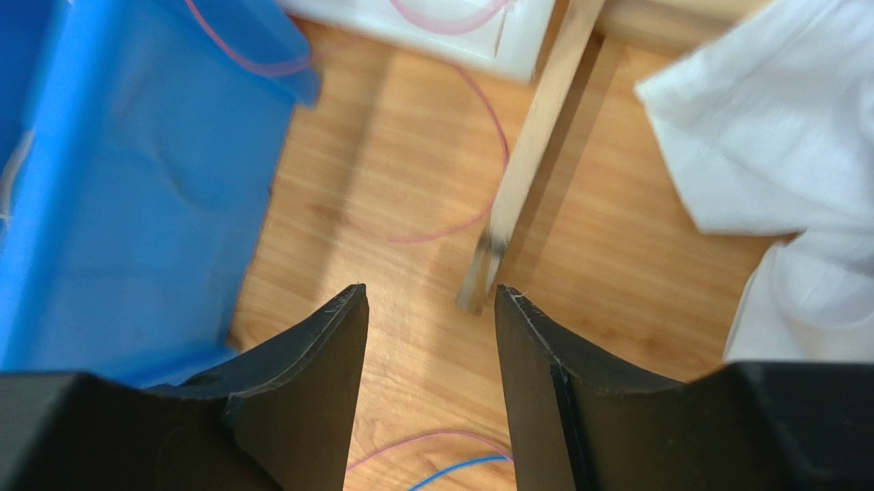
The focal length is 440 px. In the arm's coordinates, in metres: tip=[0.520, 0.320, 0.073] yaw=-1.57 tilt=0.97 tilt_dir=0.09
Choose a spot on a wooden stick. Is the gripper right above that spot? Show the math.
Wooden stick: at (584, 24)
Going straight down, the gripper lands at: (446, 290)
Gap right in the image ≈ 0.058 m
Gap up in the image ≈ 0.101 m
Image right, in the arm's axes = (cos(yaw), sin(yaw)) = (cos(-1.57), sin(-1.57)) = (0.001, -1.000)
Image up, in the arm's axes = (-sin(yaw), cos(yaw)) = (1.000, 0.001)
Move = gap right · image right + gap up · image up = 0.058 · (0.001, -1.000) + 0.101 · (1.000, 0.001) = (0.101, -0.058) m
Goal = tip + move = (0.520, 0.320) + (0.101, -0.058) = (0.621, 0.262) m
Length of the move = √(0.101² + (-0.058)²) = 0.116 m
Lined up (within 0.02 m)? 0.116 ≥ 0.02, so no
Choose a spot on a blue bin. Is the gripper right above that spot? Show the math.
Blue bin: at (156, 121)
Going straight down, the gripper lands at: (446, 290)
Gap right in the image ≈ -0.077 m
Gap up in the image ≈ 0.053 m
Image right, in the arm's axes = (cos(yaw), sin(yaw)) = (cos(-1.57), sin(-1.57)) = (0.001, -1.000)
Image up, in the arm's axes = (-sin(yaw), cos(yaw)) = (1.000, 0.001)
Move = gap right · image right + gap up · image up = -0.077 · (0.001, -1.000) + 0.053 · (1.000, 0.001) = (0.053, 0.077) m
Goal = tip + move = (0.520, 0.320) + (0.053, 0.077) = (0.573, 0.397) m
Length of the move = √(0.053² + 0.077²) = 0.093 m
Lined up (within 0.02 m)? 0.093 ≥ 0.02, so no
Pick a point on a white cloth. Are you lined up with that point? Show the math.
White cloth: at (760, 106)
Going straight down, the gripper lands at: (446, 290)
Gap right in the image ≈ 0.120 m
Gap up in the image ≈ 0.068 m
Image right, in the arm's axes = (cos(yaw), sin(yaw)) = (cos(-1.57), sin(-1.57)) = (0.001, -1.000)
Image up, in the arm's axes = (-sin(yaw), cos(yaw)) = (1.000, 0.001)
Move = gap right · image right + gap up · image up = 0.120 · (0.001, -1.000) + 0.068 · (1.000, 0.001) = (0.068, -0.120) m
Goal = tip + move = (0.520, 0.320) + (0.068, -0.120) = (0.588, 0.200) m
Length of the move = √(0.068² + (-0.120)²) = 0.138 m
Lined up (within 0.02 m)? 0.138 ≥ 0.02, so no
